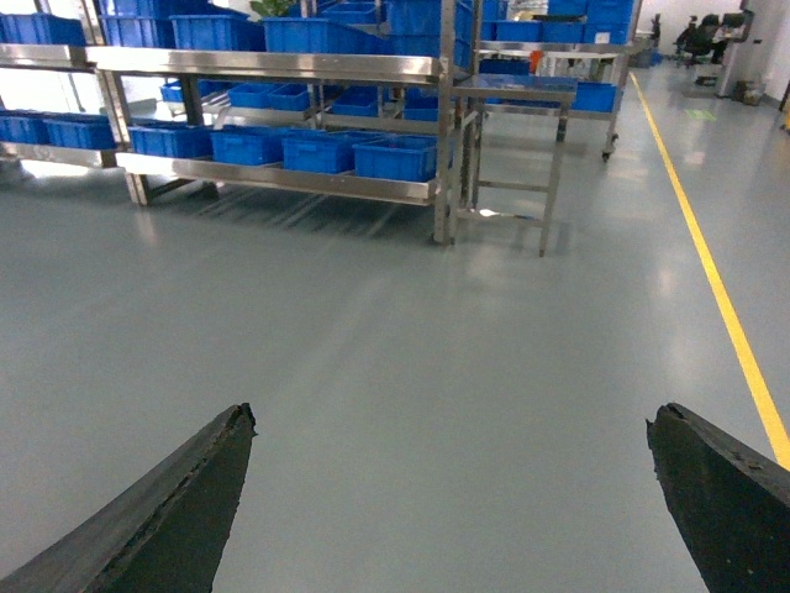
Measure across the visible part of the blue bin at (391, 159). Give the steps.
Actual size ≈ 39.9 cm
Edges: (356, 159), (436, 159)
Size in the image = 436 - 356 = 80 px
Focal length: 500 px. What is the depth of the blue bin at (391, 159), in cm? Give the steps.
Depth = focal length × actual size / size in the image = 500 × 39.9 / 80 = 249.4 cm
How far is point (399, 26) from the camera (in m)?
2.495
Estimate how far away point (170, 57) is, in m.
2.499
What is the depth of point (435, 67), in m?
2.114
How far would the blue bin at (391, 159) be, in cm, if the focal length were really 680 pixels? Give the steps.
Depth = focal length × actual size / size in the image = 680 × 39.9 / 80 = 339.1 cm
